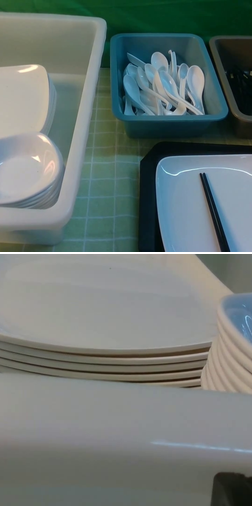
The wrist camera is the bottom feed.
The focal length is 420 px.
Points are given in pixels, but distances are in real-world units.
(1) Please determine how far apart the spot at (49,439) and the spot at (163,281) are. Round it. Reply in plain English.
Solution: Measured point to point, the spot at (49,439) and the spot at (163,281) are 34 centimeters apart.
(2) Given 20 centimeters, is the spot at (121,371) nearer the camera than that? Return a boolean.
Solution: False
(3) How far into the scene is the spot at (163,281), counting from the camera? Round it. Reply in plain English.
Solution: The z-distance from the camera to the spot at (163,281) is 42 centimeters.
